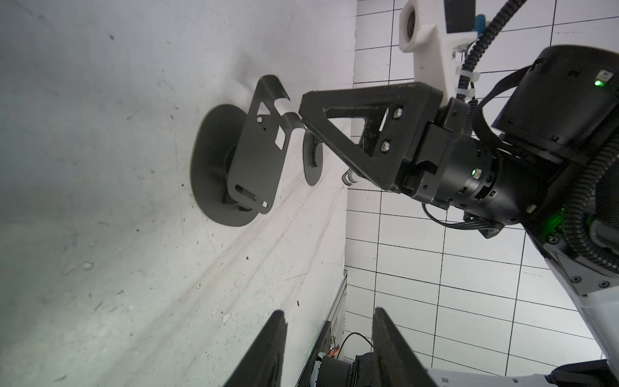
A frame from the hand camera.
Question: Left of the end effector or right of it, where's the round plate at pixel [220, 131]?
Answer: Hmm, left.

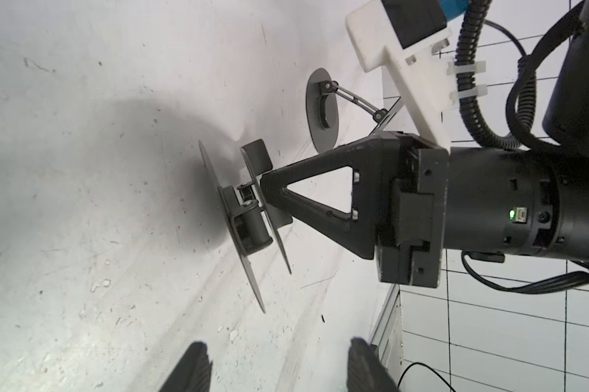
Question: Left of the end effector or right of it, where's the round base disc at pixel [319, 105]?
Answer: Hmm, right.

